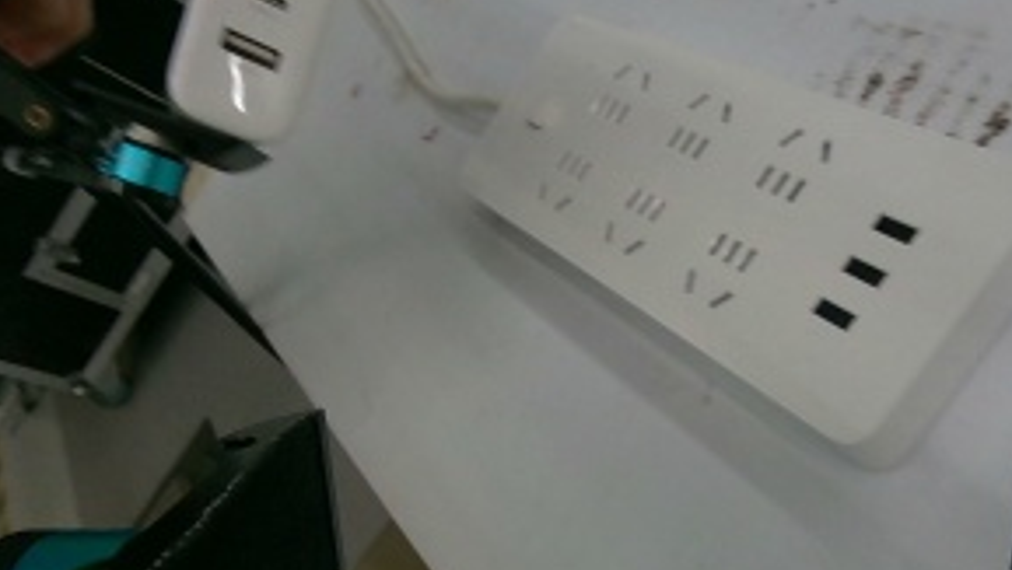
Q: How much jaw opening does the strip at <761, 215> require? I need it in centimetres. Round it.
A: About 8 cm.
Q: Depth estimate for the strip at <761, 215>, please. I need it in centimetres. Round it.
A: Roughly 23 cm from the viewpoint.
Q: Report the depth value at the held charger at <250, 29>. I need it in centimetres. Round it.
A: 17 cm, roughly.
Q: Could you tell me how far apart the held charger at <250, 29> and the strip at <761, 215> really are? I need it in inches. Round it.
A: Best guess: 6 in.
